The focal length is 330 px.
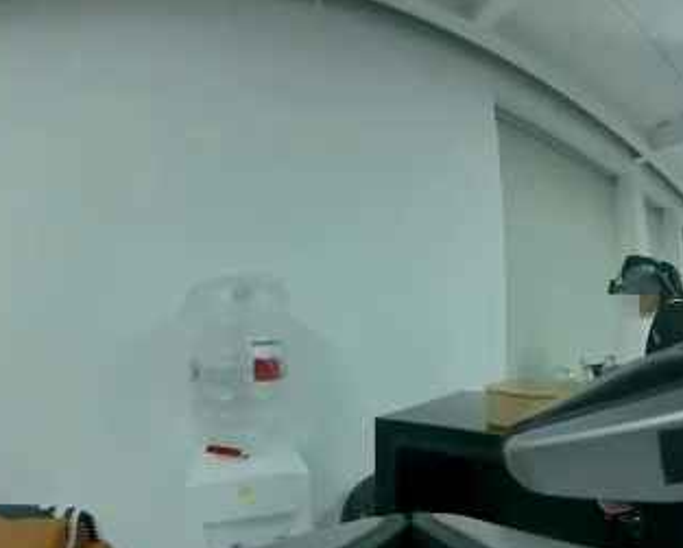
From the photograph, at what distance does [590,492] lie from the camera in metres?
0.069

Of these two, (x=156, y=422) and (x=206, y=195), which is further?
(x=206, y=195)

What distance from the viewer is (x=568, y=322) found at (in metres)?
1.721

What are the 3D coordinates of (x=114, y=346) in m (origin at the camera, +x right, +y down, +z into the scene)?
(-0.685, 0.181, 0.903)

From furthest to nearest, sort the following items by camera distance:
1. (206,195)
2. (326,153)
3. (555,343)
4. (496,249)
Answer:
(555,343)
(496,249)
(326,153)
(206,195)

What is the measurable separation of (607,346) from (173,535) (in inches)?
106.50

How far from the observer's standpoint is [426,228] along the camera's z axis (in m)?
1.305

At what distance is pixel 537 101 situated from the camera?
173.4cm

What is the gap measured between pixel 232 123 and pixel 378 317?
84.7cm

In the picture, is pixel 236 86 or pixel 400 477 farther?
pixel 236 86

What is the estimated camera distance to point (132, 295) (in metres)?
0.949

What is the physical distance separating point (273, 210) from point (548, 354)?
161.7 centimetres

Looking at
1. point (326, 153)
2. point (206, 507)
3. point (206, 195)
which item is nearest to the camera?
point (206, 507)

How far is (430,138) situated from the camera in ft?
4.569

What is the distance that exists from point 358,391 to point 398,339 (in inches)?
9.59

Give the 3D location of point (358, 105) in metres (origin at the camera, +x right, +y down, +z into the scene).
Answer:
(0.054, -0.668, 1.305)

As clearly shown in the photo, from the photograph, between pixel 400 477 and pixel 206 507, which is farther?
pixel 206 507

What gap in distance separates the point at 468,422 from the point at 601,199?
260.0 centimetres

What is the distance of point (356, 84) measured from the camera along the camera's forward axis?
52.01 inches

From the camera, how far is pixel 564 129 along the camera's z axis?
72.67 inches

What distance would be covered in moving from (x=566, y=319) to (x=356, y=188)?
1489mm

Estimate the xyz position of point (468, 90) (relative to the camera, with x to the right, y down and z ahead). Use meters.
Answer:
(0.583, -0.934, 1.532)

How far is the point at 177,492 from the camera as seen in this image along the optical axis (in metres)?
0.858
